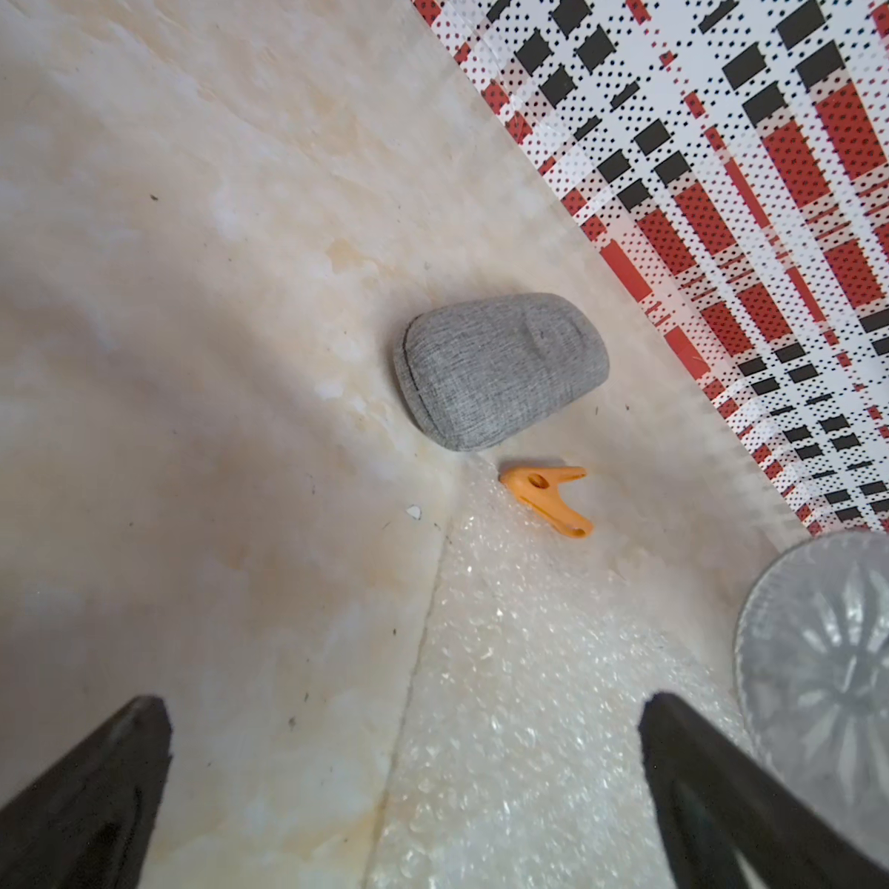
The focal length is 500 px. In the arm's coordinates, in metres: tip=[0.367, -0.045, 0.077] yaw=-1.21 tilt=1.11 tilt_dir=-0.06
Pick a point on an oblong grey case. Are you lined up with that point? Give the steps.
Oblong grey case: at (503, 370)
Going straight down, the gripper lands at: (255, 723)
Gap right in the picture ≈ 0.074 m
Gap up in the picture ≈ 0.123 m
Picture right, in the arm's axes = (cos(yaw), sin(yaw)) = (cos(-1.21), sin(-1.21)) = (0.353, -0.936)
Picture up, in the arm's axes = (-sin(yaw), cos(yaw)) = (0.936, 0.353)
Move = gap right × picture right + gap up × picture up = 0.074 × (0.353, -0.936) + 0.123 × (0.936, 0.353) = (0.141, -0.026) m
Target = tip + move = (0.367, -0.045) + (0.141, -0.026) = (0.508, -0.071) m
Length of the move = √(0.141² + (-0.026)²) = 0.143 m
Lined up (within 0.02 m)? 0.143 ≥ 0.02, so no
